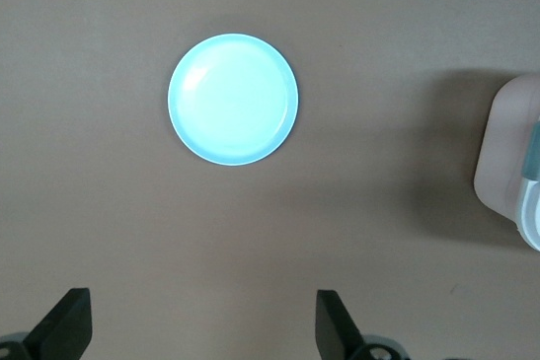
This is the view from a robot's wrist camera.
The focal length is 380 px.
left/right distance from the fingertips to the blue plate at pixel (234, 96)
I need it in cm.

right: 2.0 cm

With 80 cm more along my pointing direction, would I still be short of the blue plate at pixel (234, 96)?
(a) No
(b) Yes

(a)

